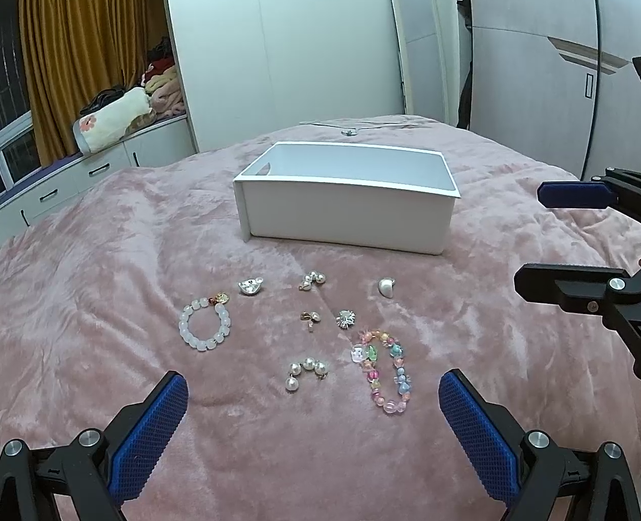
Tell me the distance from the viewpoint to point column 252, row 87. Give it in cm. The depth is 125.5 cm.
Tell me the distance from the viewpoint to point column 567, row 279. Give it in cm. 10.0 cm, roughly.
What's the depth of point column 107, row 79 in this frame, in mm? Point column 107, row 79 sits about 1444 mm away.
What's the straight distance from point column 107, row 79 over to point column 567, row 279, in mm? Around 2357 mm.
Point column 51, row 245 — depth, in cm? 48.9 cm, roughly.
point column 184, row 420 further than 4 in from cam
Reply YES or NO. YES
